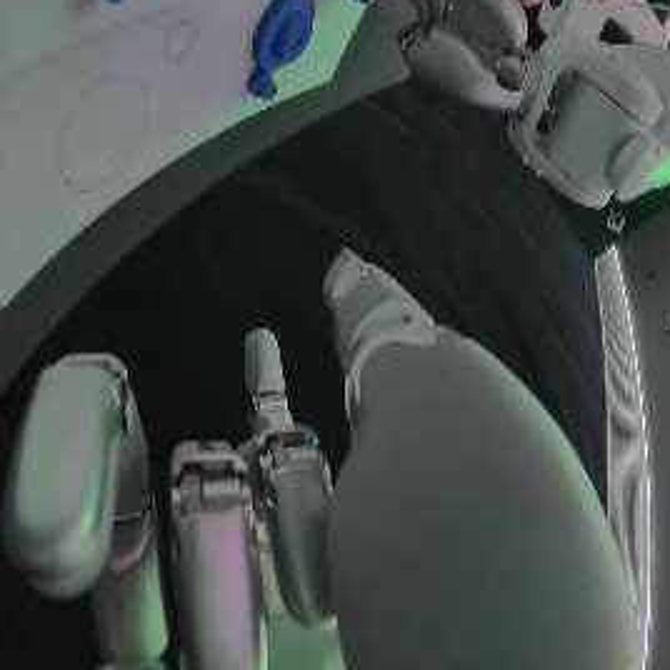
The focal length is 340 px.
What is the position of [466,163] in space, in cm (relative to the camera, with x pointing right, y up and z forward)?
(59.3, 65.4, 144.6)

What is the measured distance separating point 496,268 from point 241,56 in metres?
1.243

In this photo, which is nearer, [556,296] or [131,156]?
[131,156]

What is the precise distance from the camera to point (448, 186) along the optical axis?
4.198 feet

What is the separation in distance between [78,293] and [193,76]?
6.43 inches

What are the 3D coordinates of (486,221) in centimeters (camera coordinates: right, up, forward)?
(63.8, 40.9, 134.9)

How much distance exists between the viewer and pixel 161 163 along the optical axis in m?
0.233

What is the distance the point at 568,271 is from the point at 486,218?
2.757ft

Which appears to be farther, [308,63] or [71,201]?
[308,63]

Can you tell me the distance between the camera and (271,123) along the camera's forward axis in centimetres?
37.4

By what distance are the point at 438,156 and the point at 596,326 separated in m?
1.363

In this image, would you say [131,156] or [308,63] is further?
[308,63]

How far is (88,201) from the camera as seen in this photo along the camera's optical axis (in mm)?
183

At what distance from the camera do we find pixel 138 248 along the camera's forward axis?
28.7 cm

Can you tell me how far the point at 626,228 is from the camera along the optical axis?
210.8 cm

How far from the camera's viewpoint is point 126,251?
27.5 cm

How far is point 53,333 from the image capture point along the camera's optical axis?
0.223 metres

